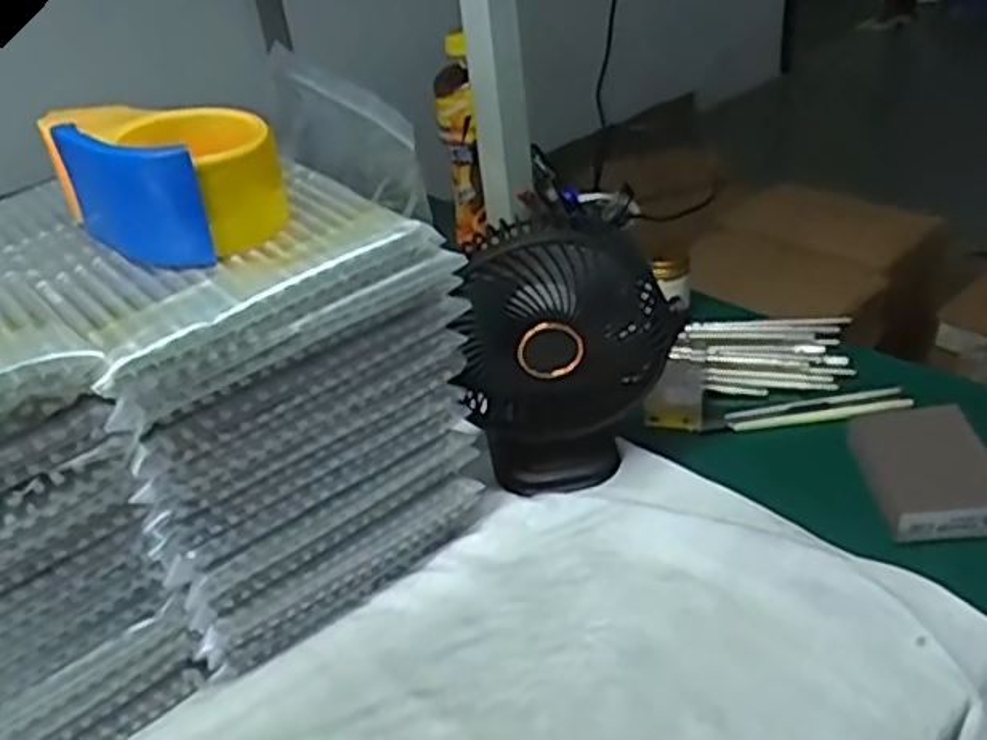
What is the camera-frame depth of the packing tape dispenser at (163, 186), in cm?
50.1
